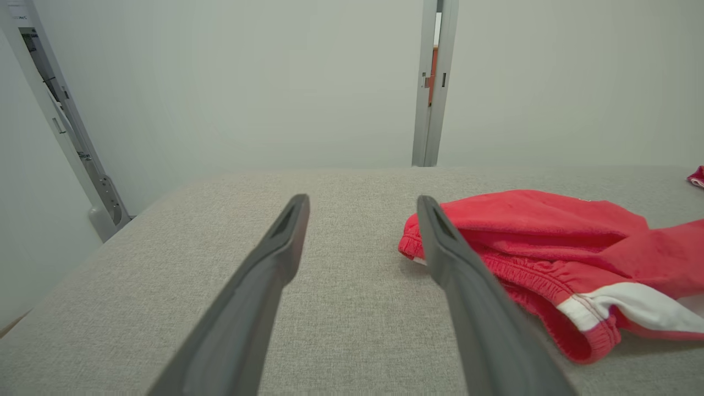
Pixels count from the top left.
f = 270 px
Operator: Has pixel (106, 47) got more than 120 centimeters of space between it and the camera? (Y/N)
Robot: N
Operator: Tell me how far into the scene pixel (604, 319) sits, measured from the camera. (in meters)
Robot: 0.167 meters
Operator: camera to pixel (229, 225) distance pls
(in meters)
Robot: 0.347 meters
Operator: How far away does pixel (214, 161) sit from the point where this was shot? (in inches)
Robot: 32.2 inches
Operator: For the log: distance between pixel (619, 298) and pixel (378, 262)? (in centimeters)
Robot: 18.4 centimeters
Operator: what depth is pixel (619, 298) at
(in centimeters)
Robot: 17.0 centimeters
